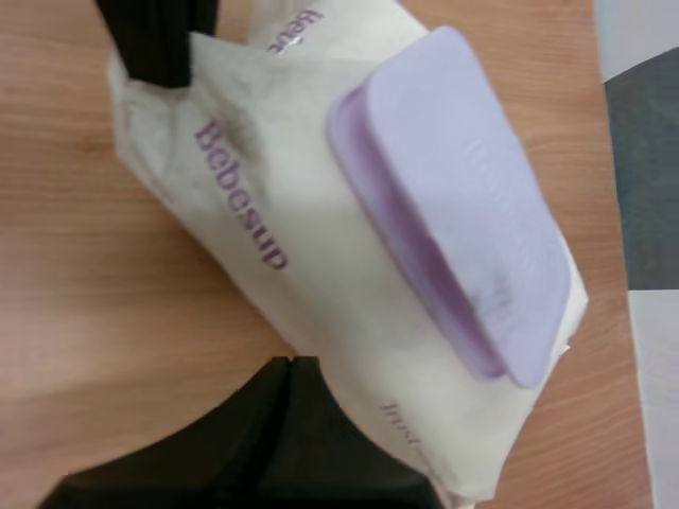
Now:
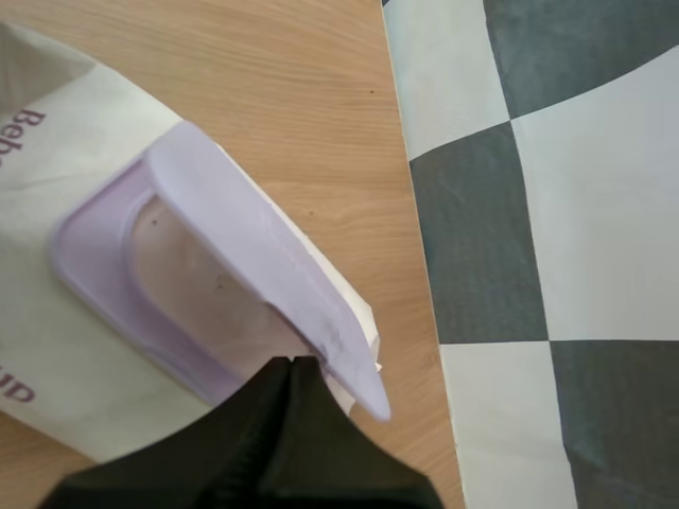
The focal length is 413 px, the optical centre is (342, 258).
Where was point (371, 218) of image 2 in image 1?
[559, 144]
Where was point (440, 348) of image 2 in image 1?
[629, 294]
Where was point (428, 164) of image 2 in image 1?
[631, 82]
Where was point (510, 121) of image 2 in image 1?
out of view
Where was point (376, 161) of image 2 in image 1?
[566, 81]
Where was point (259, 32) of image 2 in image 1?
out of view
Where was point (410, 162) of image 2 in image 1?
[605, 83]
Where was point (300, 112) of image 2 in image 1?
[489, 25]
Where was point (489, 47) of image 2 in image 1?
out of view
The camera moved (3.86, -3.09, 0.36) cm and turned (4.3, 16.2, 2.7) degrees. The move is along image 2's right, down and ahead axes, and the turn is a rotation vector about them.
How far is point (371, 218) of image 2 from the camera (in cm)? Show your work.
In image 1: (559, 144)
Lens distortion: small
Corrected for the turn = (559, 144) rotated by (-4.3, -16.2, -2.7) degrees = (420, 180)
Parallax in x = 420 - 371 = 49 px
Pixels from centre = 420 - 342 = 78 px
Depth = (focal length * move right - pixels from centre * move ahead) / parallax = (413 * 3.86 - 78 * 0.36) / 49 = (1594.18 - 28.08) / 49 = 1566.1 / 49 = 32.0 cm
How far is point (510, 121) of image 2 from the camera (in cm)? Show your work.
In image 1: out of view, so can't triangulate
Depth: about 28.9 cm
